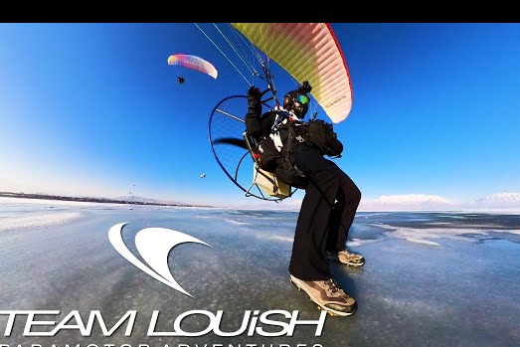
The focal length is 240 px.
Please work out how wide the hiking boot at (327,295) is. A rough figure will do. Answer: 0.13 m
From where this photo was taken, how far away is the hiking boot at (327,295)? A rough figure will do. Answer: 0.97 m
